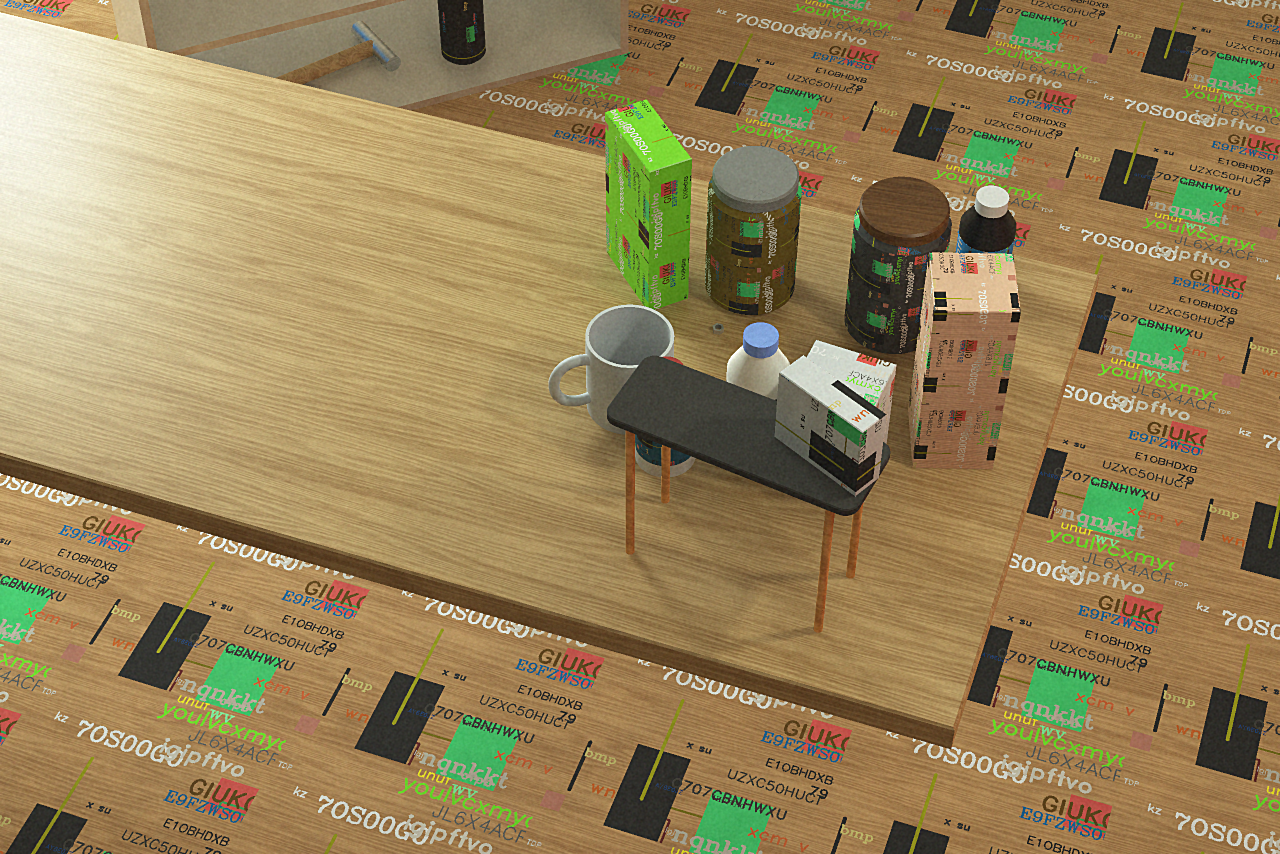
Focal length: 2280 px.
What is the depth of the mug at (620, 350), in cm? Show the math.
Actual span ≈ 10.2 cm
Opposite edges: (587, 405), (647, 307)
Span in pixels = √((647 − 587)² + (405 − 307)²) = 115 px
Depth = focal length × actual span ÷ span in pixels = 2280 × 10.2 ÷ 115 = 202.2 cm
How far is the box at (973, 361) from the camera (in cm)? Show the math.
Actual span ≈ 8.2 cm
Opposite edges: (915, 354), (1010, 367)
Span in pixels = √((1010 − 915)² + (367 − 354)²) = 96 px
Depth = focal length × actual span ÷ span in pixels = 2280 × 8.2 ÷ 96 = 194.8 cm
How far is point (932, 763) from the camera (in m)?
2.732
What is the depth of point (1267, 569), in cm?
293.5
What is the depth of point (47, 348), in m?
2.101
